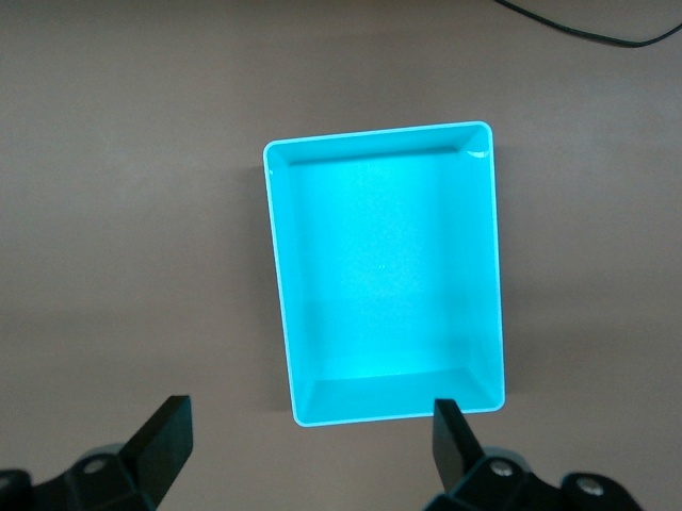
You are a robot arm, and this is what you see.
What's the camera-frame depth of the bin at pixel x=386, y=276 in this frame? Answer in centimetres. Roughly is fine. about 50 cm
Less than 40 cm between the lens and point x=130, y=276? no
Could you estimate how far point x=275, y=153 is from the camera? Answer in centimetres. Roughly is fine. about 42 cm
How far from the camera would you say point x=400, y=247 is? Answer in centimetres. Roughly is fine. about 49 cm
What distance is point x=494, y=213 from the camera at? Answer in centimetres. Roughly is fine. about 40 cm
